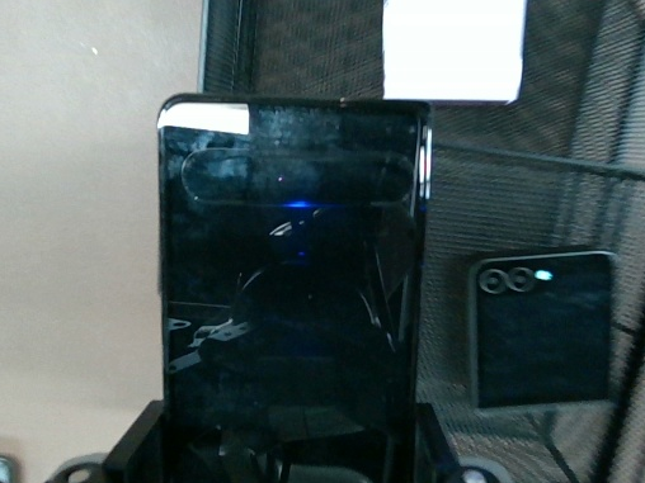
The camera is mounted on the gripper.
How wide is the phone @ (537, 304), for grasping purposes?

3 inches

